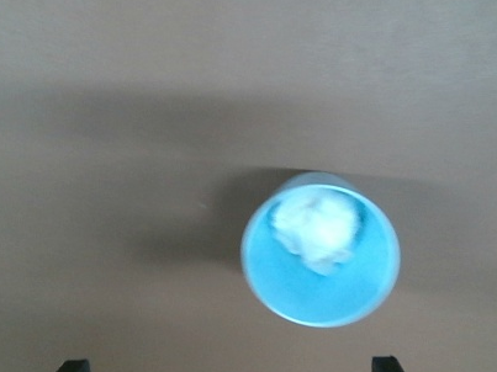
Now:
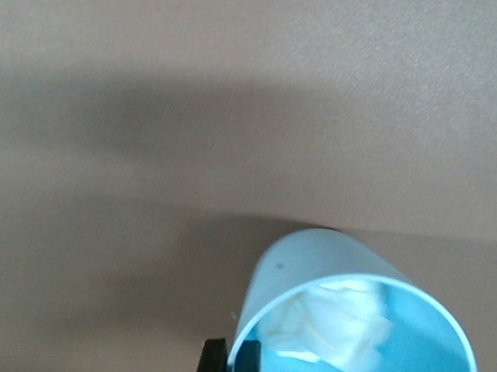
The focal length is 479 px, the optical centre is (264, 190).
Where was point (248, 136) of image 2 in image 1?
[206, 74]
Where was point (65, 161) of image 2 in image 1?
[80, 98]
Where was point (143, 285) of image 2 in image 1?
[137, 187]
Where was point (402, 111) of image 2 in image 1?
[311, 52]
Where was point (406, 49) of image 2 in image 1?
[310, 9]
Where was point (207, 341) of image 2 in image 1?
on the gripper
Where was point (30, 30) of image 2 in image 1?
[53, 5]
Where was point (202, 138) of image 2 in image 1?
[175, 77]
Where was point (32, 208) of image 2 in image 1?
[57, 134]
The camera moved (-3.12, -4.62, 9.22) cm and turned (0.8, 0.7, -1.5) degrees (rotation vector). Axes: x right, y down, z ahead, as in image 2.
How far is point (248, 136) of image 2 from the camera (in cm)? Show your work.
Match in image 1: (206, 74)
Lens distortion: small
With the camera's turn undone = (206, 74) rotated by (-0.8, -0.7, 1.5) degrees = (203, 79)
Disparity in y = 79 - 136 = -57 px
Pixels from centre = 79 - 190 = -111 px
Depth = (focal length * move down - pixels from centre * move ahead) / disparity = (479 * (-4.62) - (-111) * 9.22) / (-57) = (-2212.98 - (-1023.42)) / (-57) = -1189.56 / (-57) = 20.9 cm
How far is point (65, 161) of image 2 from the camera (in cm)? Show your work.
Match in image 1: (80, 98)
Lens distortion: small
With the camera's turn undone = (80, 98) rotated by (-0.8, -0.7, 1.5) degrees = (76, 100)
Disparity in y = 100 - 161 = -61 px
Pixels from centre = 100 - 190 = -90 px
Depth = (focal length * move down - pixels from centre * move ahead) / disparity = (479 * (-4.62) - (-90) * 9.22) / (-61) = (-2212.98 - (-829.8)) / (-61) = -1383.18 / (-61) = 22.7 cm
